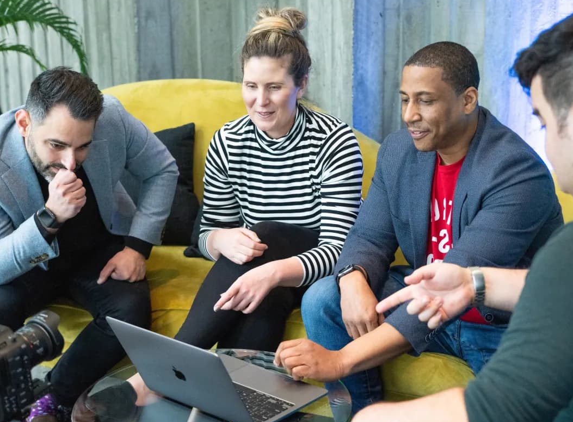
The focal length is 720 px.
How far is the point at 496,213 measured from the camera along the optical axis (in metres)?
1.54

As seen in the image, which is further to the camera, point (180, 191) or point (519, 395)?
point (180, 191)

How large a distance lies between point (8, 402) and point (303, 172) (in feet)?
3.50

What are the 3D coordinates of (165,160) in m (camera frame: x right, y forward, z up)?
(-0.36, 2.17, 0.15)

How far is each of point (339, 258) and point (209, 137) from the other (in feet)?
2.90

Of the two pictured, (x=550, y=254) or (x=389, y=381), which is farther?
(x=389, y=381)

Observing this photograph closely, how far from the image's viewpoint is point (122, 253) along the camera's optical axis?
2054mm

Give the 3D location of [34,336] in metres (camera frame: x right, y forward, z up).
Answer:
(-0.42, 1.21, -0.21)

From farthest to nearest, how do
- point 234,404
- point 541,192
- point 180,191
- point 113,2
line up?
point 113,2, point 180,191, point 541,192, point 234,404

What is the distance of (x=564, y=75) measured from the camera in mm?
855

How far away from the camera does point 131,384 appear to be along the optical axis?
150 centimetres

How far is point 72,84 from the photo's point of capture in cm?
181

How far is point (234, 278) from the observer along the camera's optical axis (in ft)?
5.86

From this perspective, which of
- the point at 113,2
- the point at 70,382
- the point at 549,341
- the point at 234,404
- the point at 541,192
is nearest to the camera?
the point at 549,341

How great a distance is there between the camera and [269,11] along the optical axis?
2.01 m

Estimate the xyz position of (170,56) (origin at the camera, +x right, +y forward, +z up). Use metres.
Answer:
(-0.49, 3.07, 0.65)

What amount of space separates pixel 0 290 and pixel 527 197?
1327mm

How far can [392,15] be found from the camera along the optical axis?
104 inches

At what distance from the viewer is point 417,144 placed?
1.68 meters

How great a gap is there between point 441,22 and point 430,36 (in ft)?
0.21

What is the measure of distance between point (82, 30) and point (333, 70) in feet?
3.60

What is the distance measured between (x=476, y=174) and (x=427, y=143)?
0.14 m

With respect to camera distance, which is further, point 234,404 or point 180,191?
point 180,191
